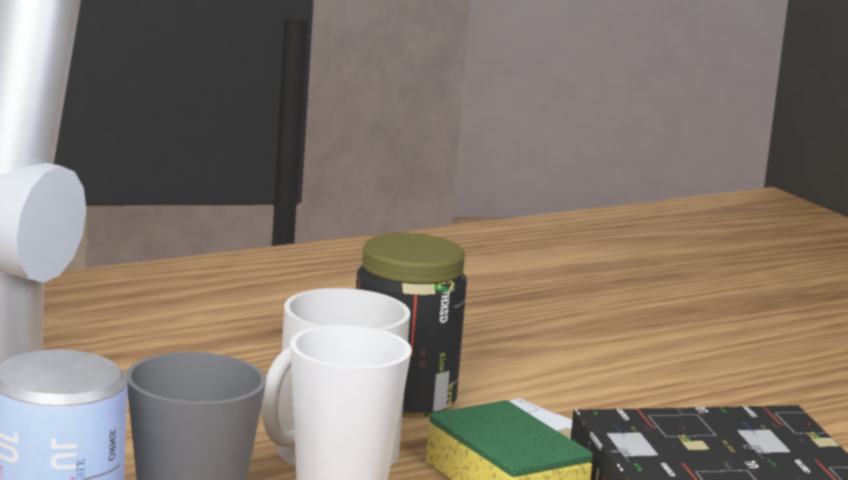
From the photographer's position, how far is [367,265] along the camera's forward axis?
4.565ft

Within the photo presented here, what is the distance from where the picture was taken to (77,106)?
8.091 ft

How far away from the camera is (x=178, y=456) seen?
117.6 cm

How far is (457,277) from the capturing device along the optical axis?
4.587 ft

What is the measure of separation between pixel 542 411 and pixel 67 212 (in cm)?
35.3

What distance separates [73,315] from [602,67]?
10.305 ft

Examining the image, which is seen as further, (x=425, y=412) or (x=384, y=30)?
(x=384, y=30)

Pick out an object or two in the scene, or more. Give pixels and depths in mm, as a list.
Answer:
- sponge (502, 446): 1286 mm

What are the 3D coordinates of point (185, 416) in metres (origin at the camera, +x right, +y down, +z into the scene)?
(-0.131, 0.097, 1.165)

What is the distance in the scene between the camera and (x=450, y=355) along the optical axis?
1403mm

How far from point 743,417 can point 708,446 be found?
0.197ft

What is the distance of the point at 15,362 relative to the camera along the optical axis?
1.15m

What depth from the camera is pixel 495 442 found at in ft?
4.24

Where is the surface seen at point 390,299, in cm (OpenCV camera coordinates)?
(-2.1, 3.8, 134.4)

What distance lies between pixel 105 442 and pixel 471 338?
1.567ft

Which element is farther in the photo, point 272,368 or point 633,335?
point 633,335

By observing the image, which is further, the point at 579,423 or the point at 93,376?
the point at 579,423

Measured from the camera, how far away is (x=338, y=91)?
370.0 centimetres
